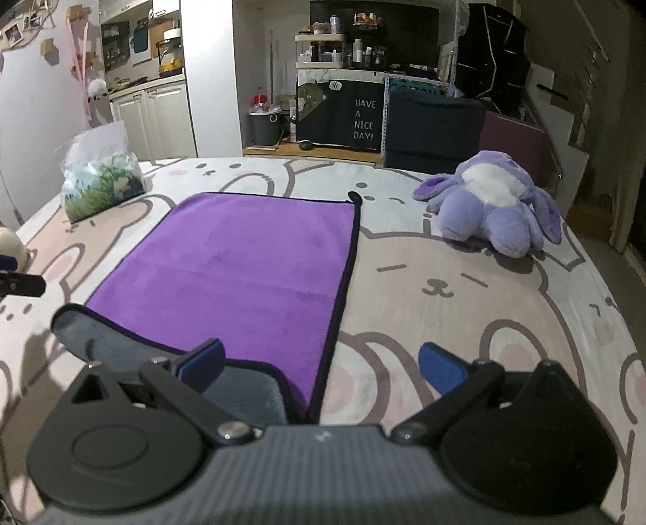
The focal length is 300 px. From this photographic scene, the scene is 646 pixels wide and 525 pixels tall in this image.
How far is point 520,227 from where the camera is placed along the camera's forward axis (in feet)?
0.979

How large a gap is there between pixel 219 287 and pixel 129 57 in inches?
129.28

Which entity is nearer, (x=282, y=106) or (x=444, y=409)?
(x=444, y=409)

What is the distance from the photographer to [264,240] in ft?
1.169

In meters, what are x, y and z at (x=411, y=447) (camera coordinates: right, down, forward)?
(0.018, 0.034, 0.051)

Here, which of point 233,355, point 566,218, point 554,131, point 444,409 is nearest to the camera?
point 444,409

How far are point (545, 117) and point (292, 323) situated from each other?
209.8 centimetres

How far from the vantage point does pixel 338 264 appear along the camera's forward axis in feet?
1.067

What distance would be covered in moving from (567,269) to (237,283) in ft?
1.446

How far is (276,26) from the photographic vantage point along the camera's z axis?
1697 mm

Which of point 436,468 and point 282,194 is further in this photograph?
point 282,194

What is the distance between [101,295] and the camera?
0.922 ft

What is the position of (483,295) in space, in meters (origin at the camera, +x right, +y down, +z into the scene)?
(0.175, 0.023, 0.294)

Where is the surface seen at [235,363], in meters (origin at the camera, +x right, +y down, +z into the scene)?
(-0.069, 0.070, 0.222)

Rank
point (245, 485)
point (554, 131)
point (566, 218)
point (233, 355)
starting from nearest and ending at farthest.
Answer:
point (245, 485)
point (233, 355)
point (554, 131)
point (566, 218)

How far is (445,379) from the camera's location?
0.106 metres

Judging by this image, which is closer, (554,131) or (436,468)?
(436,468)

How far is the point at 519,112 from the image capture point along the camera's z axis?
1.381m

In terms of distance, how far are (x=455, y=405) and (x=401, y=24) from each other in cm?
234.9

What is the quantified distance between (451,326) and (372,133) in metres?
1.879

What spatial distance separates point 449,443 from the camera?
0.160ft

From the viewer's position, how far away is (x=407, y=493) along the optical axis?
3.9cm

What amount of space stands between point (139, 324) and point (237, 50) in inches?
81.61
